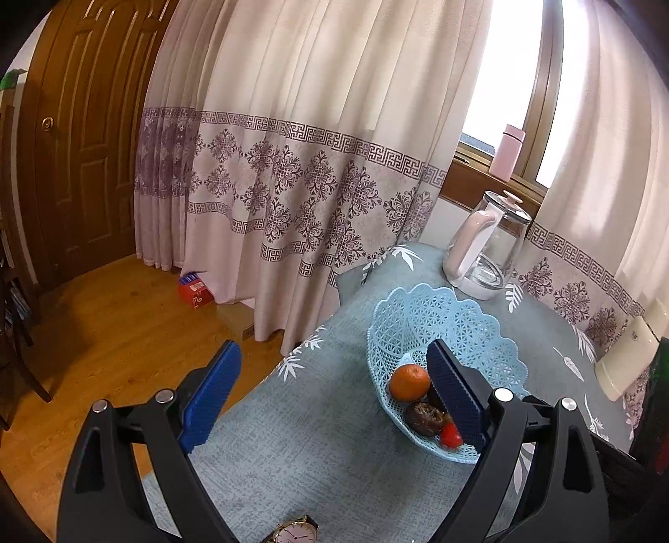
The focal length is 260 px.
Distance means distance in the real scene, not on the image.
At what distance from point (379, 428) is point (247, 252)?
0.925 metres

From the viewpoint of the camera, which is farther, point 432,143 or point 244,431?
point 432,143

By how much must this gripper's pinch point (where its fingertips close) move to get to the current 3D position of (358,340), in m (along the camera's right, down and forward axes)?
(0.030, 0.041, 0.155)

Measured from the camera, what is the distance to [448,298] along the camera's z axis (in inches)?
12.16

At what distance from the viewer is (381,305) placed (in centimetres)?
25.9

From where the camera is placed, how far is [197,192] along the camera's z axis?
955mm

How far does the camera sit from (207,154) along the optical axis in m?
0.886

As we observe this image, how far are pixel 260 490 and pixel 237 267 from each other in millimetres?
982

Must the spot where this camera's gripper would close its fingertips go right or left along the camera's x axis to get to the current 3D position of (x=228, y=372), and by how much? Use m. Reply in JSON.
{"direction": "left", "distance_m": 0.042}

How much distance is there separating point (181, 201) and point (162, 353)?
73.2 cm

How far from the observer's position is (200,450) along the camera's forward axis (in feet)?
0.485

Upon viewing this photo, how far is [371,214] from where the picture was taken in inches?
26.73

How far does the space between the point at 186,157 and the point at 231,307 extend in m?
0.757

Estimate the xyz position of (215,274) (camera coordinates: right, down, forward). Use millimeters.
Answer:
(-554, 4, 1135)

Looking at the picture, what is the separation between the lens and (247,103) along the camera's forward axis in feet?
2.482

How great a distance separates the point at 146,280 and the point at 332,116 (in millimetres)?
1270

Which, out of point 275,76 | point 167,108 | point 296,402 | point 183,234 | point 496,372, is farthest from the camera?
point 183,234

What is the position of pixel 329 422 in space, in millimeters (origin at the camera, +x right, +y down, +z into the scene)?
(-2, 128, 196)

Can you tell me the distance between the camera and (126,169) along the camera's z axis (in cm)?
103.9

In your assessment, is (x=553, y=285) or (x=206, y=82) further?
(x=206, y=82)

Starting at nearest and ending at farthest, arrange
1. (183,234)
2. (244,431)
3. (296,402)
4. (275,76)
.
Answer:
(244,431) < (296,402) < (275,76) < (183,234)

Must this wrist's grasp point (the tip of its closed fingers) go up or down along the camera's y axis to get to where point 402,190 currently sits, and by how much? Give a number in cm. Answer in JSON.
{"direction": "up", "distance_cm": 24.6}

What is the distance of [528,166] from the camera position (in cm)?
57.3

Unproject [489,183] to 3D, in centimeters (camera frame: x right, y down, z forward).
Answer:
(41.3, -23.6, 55.6)

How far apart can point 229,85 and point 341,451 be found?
3.668ft

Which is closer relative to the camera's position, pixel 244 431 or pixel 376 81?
pixel 244 431

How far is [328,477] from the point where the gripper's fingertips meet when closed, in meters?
0.124
